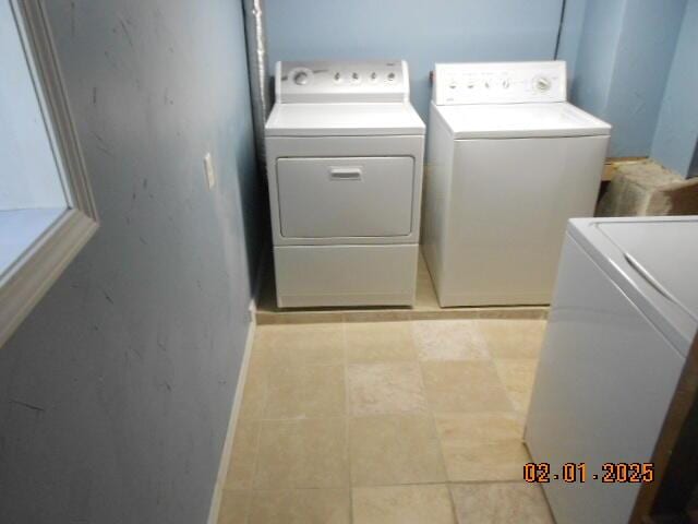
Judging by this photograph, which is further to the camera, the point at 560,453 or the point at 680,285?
the point at 560,453

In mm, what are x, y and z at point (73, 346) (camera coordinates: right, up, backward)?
(-391, -120, -738)

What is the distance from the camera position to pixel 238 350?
1.99 m

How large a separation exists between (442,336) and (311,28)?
61.9 inches

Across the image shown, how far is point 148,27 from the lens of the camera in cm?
110

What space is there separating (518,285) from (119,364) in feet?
6.23

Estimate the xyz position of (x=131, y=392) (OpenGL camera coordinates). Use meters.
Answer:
(-0.40, -0.24, -0.95)

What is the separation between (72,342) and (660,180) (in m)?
2.26

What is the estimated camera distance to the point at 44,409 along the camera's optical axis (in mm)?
660

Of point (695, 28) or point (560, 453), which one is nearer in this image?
point (560, 453)

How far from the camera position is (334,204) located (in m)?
2.18

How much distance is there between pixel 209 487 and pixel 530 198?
5.36ft

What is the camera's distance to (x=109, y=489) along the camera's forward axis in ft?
2.79

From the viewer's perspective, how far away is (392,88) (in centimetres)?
246

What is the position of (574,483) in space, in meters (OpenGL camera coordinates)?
(0.59, -0.58, -1.35)

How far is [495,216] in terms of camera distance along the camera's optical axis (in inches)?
87.6

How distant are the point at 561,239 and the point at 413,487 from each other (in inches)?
49.6

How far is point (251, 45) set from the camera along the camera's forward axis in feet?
7.64

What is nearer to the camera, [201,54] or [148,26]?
[148,26]

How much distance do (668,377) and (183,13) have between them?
1393mm

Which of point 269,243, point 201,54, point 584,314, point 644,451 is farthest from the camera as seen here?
point 269,243

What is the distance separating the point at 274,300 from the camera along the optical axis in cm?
252

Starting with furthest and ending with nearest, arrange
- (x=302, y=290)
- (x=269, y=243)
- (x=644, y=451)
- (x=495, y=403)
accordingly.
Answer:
(x=269, y=243) → (x=302, y=290) → (x=495, y=403) → (x=644, y=451)
